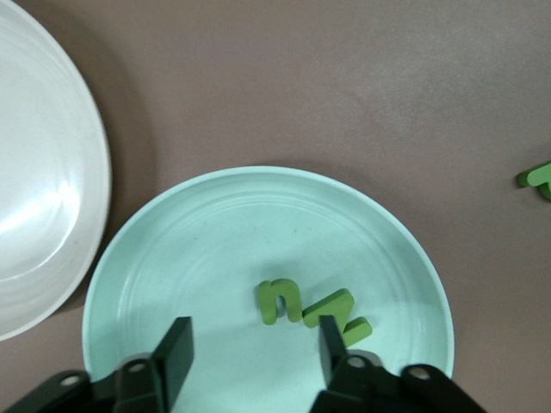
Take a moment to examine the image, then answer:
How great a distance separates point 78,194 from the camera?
196mm

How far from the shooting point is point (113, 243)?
176 millimetres

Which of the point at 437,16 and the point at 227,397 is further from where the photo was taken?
the point at 227,397

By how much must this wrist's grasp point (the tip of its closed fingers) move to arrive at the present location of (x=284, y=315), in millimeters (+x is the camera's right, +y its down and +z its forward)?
(15, 4, 34)

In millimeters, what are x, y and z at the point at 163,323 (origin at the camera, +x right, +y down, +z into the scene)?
(-69, 70, 201)

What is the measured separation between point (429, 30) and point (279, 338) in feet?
0.64

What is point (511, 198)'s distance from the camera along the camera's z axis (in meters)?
0.19

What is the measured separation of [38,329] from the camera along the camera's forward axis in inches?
8.49

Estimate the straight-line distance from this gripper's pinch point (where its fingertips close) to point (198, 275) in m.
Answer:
0.05

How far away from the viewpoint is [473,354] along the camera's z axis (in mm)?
201

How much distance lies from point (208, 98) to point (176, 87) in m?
0.02

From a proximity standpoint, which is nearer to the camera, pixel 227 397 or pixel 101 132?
pixel 101 132

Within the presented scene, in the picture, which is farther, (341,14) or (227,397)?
(227,397)

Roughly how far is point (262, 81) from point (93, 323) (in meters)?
0.17

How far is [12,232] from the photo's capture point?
204 mm

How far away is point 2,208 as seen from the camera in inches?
7.98

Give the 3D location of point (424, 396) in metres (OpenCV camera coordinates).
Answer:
(0.042, 0.053, 0.094)

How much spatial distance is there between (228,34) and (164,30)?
3.7 cm

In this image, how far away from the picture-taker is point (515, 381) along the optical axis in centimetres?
20.2

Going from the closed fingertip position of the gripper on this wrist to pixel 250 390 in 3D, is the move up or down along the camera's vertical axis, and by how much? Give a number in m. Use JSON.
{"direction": "down", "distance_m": 0.053}

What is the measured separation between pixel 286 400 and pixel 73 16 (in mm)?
258

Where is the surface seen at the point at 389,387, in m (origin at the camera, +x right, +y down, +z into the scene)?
(0.036, 0.057, 0.106)

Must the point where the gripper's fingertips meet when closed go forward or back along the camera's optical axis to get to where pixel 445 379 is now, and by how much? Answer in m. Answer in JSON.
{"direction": "back", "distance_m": 0.062}

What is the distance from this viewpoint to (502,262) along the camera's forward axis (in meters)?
0.19

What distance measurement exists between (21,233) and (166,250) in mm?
95
